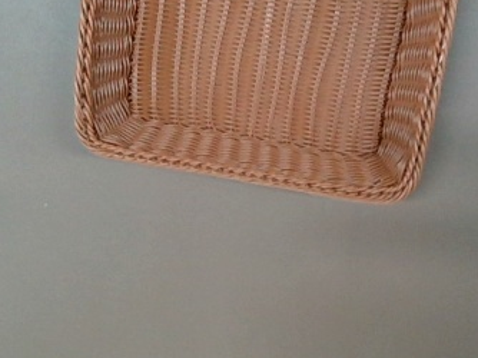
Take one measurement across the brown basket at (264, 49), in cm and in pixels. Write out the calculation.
Real size ≈ 34.4 cm
Opposite edges: (82, 16), (441, 79)
Apparent size = √((441 - 82)² + (79 - 16)²) = 364 px
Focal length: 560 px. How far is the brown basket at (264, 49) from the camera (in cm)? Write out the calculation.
Depth = focal length × real size / apparent size = 560 × 34.4 / 364 = 52.9 cm
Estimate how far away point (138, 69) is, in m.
0.586
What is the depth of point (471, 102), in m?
0.589
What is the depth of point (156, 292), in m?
0.650
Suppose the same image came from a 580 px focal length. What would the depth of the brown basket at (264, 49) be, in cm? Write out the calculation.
Depth = focal length × real size / apparent size = 580 × 34.4 / 364 = 54.8 cm
